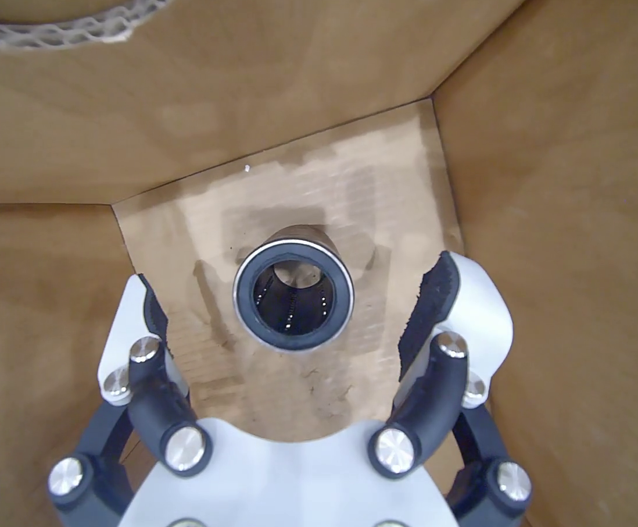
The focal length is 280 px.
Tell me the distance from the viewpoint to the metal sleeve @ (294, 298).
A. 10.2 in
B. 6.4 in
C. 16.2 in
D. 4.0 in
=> B.
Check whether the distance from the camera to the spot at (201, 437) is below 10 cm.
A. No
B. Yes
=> B.
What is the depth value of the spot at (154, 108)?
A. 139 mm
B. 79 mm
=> B.
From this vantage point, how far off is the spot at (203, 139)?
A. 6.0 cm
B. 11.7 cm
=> B.
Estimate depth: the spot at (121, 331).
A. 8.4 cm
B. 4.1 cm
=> A.
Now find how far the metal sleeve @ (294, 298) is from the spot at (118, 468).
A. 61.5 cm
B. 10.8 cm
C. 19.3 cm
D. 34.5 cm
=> B.
